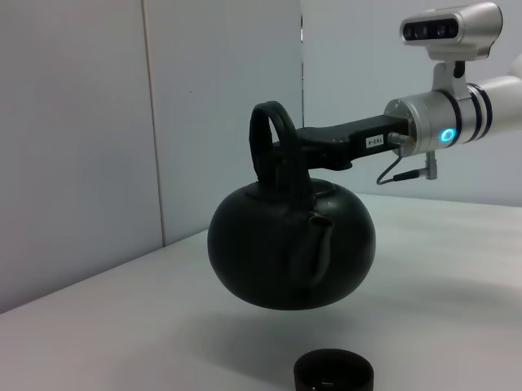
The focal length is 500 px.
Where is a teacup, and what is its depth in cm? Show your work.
Location: (332, 372)
Endpoints: (294, 369), (373, 369)
Apparent size = 373 - 294 = 79 px
Real size ≈ 5.2 cm
Distance = focal length * real size / apparent size = 500 * 5.2 / 79 = 32.9 cm
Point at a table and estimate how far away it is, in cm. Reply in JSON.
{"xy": [121, 326], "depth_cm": 46.4}
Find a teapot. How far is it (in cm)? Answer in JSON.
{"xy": [290, 248], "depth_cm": 32.7}
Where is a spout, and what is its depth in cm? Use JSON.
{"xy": [315, 245], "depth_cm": 32.3}
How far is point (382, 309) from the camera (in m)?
0.47
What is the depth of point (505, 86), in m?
0.44
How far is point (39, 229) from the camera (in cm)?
53.5
